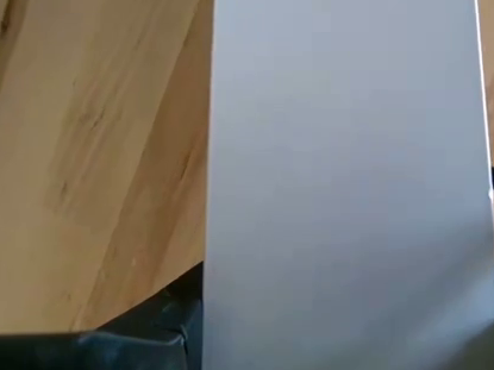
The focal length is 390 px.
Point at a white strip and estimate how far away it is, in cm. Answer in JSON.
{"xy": [352, 284], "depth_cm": 6.3}
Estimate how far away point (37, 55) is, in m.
0.18
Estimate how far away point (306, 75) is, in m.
0.07
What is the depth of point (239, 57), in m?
0.07
